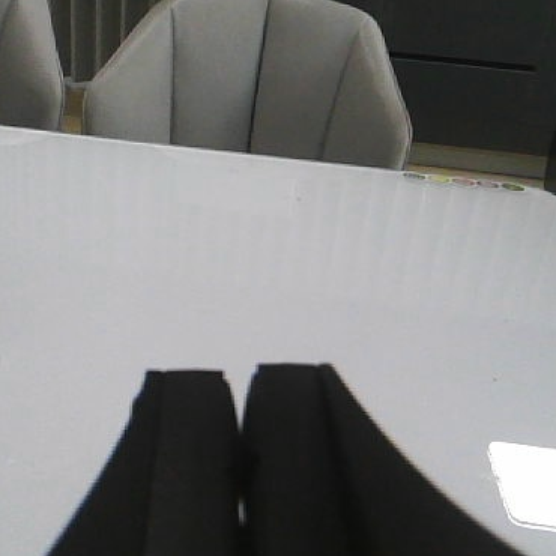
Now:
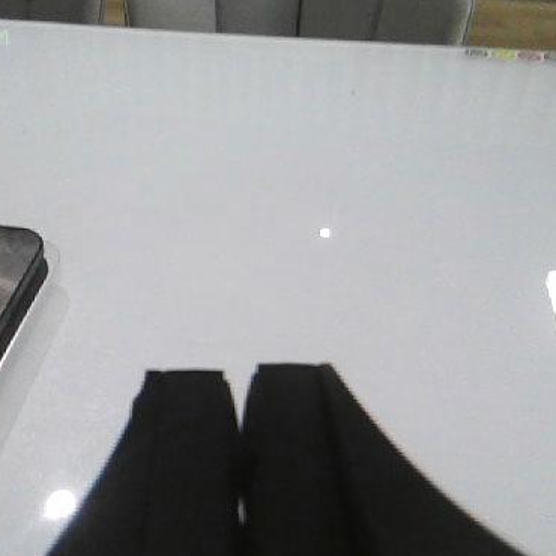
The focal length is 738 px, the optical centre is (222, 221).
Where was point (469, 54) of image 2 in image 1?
[407, 177]
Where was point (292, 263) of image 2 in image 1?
[236, 338]
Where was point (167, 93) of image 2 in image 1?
[119, 188]
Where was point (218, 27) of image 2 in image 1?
[172, 143]
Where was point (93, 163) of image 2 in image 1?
[39, 241]
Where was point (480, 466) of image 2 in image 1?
hidden
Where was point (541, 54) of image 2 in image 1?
[474, 181]
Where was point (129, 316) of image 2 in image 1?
[64, 378]
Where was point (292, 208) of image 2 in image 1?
[238, 290]
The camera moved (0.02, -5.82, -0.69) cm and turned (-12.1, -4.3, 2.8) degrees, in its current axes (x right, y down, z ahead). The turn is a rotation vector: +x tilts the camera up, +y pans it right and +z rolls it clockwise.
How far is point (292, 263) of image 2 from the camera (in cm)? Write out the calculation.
Match in image 1: (236, 338)
Lens distortion: small
Corrected for the turn = (236, 338) rotated by (12.1, 4.3, -2.8) degrees = (293, 179)
Parallax in y = 179 - 263 = -84 px
Pixels from centre = 179 - 221 = -42 px
Depth = (focal length · move down - pixels from centre · move ahead) / parallax = (738 · (-5.82) - (-42) · (-0.69)) / (-84) = (-4295.16 - 28.98) / (-84) = -4324.14 / (-84) = 51.5 cm
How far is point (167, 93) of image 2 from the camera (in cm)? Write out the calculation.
Match in image 1: (119, 188)
Lens distortion: small
Corrected for the turn = (119, 188) rotated by (12.1, 4.3, -2.8) degrees = (167, 33)
Parallax in y = 33 - 93 = -60 px
Pixels from centre = 33 - 221 = -188 px
Depth = (focal length · move down - pixels from centre · move ahead) / parallax = (738 · (-5.82) - (-188) · (-0.69)) / (-60) = (-4295.16 - 129.72) / (-60) = -4424.88 / (-60) = 73.7 cm
